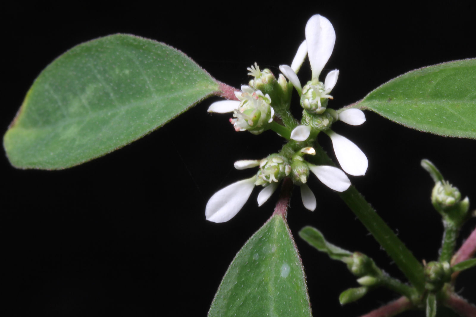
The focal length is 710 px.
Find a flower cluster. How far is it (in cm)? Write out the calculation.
Location: (303, 134)
Endpoints: (226, 220), (332, 27)
Size in the image = sqrt((332 - 226)**2 + (220 - 27)**2) = 220 px
Physical size ~ 1.2 cm
Distance from the camera = focal length * physical size / size in the image = 710 * 1.2 / 220 = 3.9 cm
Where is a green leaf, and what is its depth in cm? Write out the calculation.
Location: (103, 100)
Endpoints: (4, 142), (194, 62)
Size in the image = sqrt((194 - 4)**2 + (142 - 62)**2) = 206 px
Physical size ~ 1.3 cm
Distance from the camera = focal length * physical size / size in the image = 710 * 1.3 / 206 = 4.5 cm
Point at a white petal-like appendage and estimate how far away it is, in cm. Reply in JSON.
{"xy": [319, 42], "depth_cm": 3.9}
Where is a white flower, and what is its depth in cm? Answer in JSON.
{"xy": [317, 62], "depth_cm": 3.9}
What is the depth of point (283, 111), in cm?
3.8
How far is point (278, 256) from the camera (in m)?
0.038
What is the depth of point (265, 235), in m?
0.038
